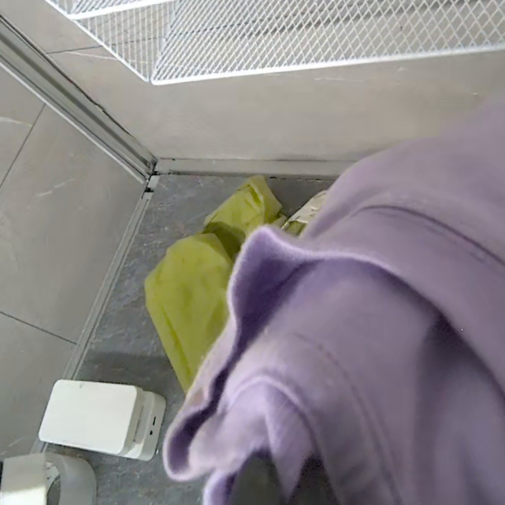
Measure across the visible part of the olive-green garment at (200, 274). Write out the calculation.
Actual size ≈ 22.0 cm
Edge pixels: (162, 341), (257, 176)
Apparent size = √((257 − 162)² + (341 − 176)²) = 190 px
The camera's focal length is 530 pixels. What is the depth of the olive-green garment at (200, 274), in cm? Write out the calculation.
Distance = focal length × actual size / apparent size = 530 × 22.0 / 190 = 61.4 cm
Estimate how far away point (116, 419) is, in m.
0.586
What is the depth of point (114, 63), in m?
0.688
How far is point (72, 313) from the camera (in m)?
0.809
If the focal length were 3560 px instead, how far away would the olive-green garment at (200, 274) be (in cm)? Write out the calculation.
Distance = focal length × actual size / apparent size = 3560 × 22.0 / 190 = 412.2 cm
